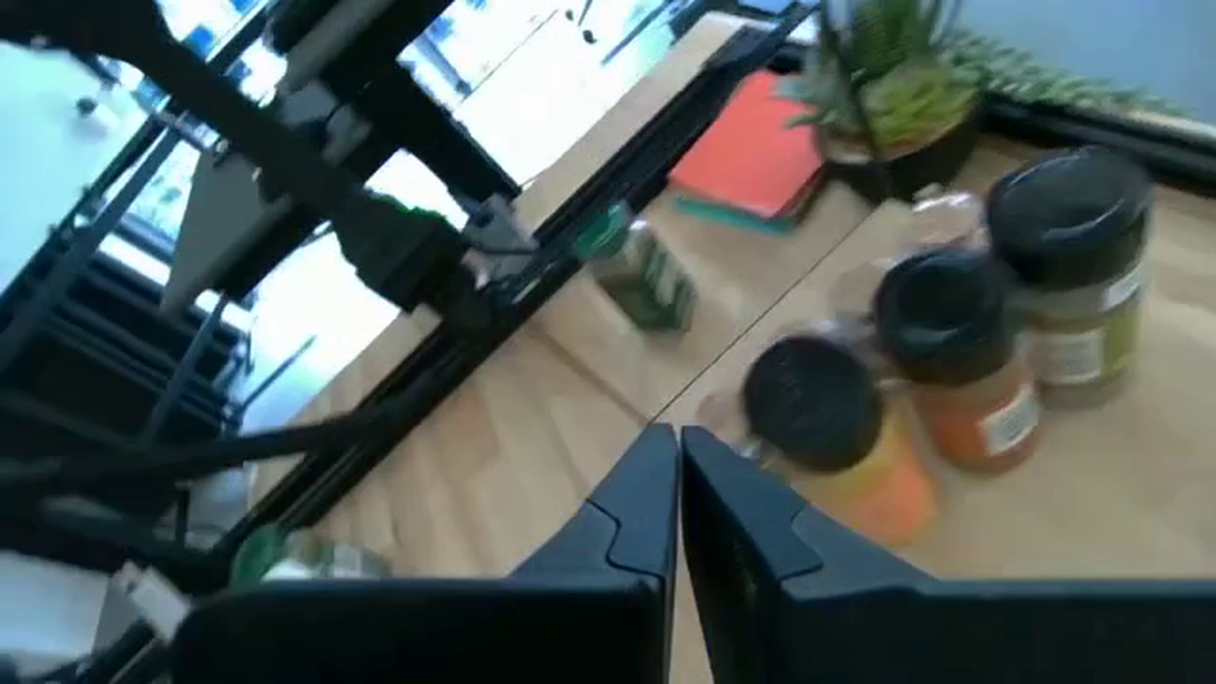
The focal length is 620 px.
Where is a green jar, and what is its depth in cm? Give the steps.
Pixel: (639, 276)
Opposite edges: (612, 298), (667, 252)
Span in the image = sqrt((667 - 612)**2 + (298 - 252)**2) = 72 px
Real span ~ 5.1 cm
Depth = focal length * real span / span in the image = 620 * 5.1 / 72 = 43.9 cm
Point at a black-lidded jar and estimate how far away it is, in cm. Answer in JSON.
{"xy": [1070, 206], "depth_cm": 19.4}
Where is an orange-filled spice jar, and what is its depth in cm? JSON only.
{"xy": [943, 320], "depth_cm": 19.7}
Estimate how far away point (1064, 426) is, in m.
0.257
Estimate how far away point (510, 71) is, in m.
3.052
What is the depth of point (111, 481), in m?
0.487
